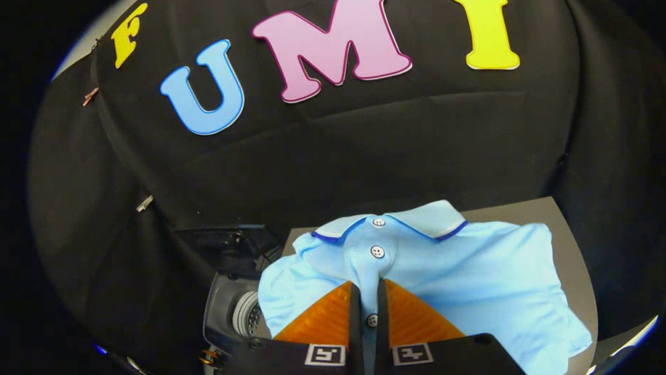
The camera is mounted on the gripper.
I'd like to know which is nearer the camera: the washing machine at 237,310 or the point at 437,193. -> The washing machine at 237,310 sits closer.
I'd like to know which is nearer the camera: the point at 483,200 or the point at 365,117. -> The point at 365,117 sits closer.
I'd like to know which is nearer the camera: the point at 405,95 or the point at 301,225. -> The point at 405,95 sits closer.
I'd like to know which is nearer the camera: the point at 179,194 or the point at 219,93. -> The point at 219,93 sits closer.
Judging from the image, how far is the washing machine at 237,310 from the point at 219,93? -> They're about 74.6 cm apart.
Judging from the image, how far is the point at 483,200 from the point at 405,95? -> I'd say 53.4 cm.
